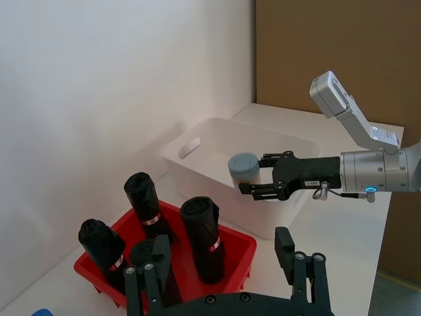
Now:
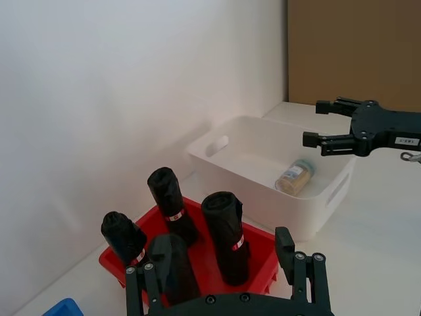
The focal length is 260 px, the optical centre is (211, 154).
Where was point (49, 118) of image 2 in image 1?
[17, 123]
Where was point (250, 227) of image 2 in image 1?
[224, 228]
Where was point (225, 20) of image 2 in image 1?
[197, 23]
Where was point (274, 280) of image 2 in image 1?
[248, 276]
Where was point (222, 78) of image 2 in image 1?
[194, 80]
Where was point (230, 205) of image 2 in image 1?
[208, 210]
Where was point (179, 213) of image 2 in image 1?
[156, 217]
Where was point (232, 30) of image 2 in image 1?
[204, 34]
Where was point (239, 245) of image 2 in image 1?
[215, 247]
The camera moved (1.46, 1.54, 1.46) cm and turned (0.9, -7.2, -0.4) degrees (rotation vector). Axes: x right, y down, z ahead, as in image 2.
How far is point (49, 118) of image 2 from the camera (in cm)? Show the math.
Same point in image 1: (17, 123)
Lens distortion: small
Corrected for the turn = (17, 123) rotated by (-0.9, 7.2, 0.4) degrees = (64, 128)
Disparity in x = 64 − 49 = 15 px
Pixels from centre = 64 − 211 = -147 px
Depth = (focal length × move right − pixels from centre × move ahead) / disparity = (260 × 1.46 − (-147) × 1.46) / 15 = (379.6 − (-214.62)) / 15 = 594.22 / 15 = 39.6 cm
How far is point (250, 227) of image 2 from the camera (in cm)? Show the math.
Same point in image 1: (224, 228)
Lens distortion: small
Corrected for the turn = (224, 228) rotated by (-0.9, 7.2, 0.4) degrees = (257, 234)
Disparity in x = 257 − 250 = 7 px, too small to triangulate
Depth ≈ 41.0 cm
